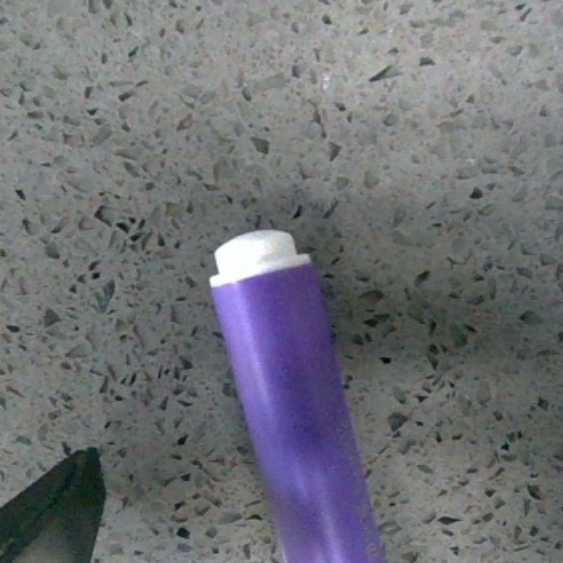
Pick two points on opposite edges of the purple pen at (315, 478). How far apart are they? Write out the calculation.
True span ~ 1.4 cm
Opposite edges: (267, 490), (361, 468)
Apparent span = sqrt((361 - 267)**2 + (490 - 468)**2) = 97 px
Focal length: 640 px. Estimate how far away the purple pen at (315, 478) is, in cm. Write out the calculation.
Depth = focal length * true span / apparent span = 640 * 1.4 / 97 = 9.2 cm
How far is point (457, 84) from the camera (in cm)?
9.9
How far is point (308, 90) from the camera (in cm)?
9.9
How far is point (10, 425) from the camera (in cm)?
10.5
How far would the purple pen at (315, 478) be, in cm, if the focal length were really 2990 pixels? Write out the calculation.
Depth = focal length * true span / apparent span = 2990 * 1.4 / 97 = 43.2 cm
